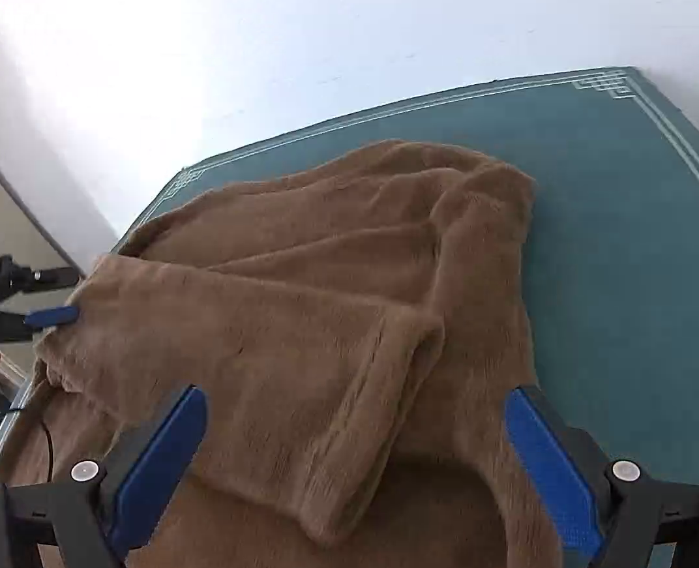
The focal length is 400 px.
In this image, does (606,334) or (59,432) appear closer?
(606,334)

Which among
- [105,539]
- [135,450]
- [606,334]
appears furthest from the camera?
[606,334]

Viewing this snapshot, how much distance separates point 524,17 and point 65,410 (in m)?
0.660

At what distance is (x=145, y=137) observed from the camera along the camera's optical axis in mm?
665

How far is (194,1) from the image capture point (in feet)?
1.498

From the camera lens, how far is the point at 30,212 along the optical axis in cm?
92.6

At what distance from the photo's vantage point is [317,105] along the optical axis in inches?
21.98

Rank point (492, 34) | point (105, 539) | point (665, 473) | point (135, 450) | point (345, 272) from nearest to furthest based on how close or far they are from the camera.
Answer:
point (105, 539) → point (135, 450) → point (665, 473) → point (345, 272) → point (492, 34)

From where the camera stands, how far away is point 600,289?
0.182 meters

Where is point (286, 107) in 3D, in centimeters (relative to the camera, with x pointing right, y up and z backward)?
(-9.7, 27.0, -57.3)

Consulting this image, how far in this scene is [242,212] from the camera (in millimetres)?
356

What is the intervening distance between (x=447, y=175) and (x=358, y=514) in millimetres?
211

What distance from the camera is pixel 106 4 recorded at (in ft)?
1.507

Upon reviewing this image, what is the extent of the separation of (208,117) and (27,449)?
0.562 m

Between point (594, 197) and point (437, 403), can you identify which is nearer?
point (437, 403)

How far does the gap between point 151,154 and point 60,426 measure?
1.919ft

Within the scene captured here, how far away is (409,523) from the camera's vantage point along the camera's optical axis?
0.143m

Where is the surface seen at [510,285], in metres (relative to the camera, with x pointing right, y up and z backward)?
(0.078, -0.001, -0.187)

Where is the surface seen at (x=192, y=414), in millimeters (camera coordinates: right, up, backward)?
(-41, -34, -97)

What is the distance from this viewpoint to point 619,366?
5.97 inches

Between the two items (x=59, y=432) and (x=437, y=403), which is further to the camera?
(x=59, y=432)

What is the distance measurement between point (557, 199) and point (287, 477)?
8.93 inches
